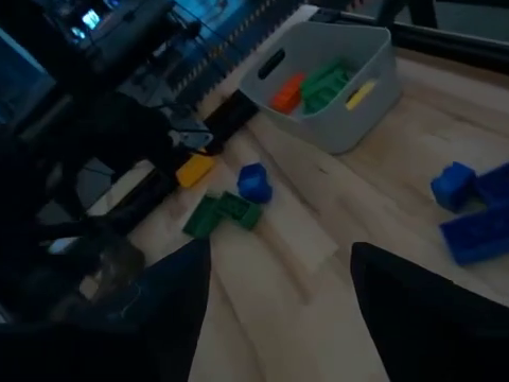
Suppose a fan blew on the small blue brick seen at 502,229 from the side that faces away from the centre of the picture. Which way would it get pushed, left or right? Return JSON. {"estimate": "left"}
For the small blue brick seen at 502,229 to switch to the other side of the gripper, must it move left or right in the camera's view? Return JSON. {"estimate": "left"}
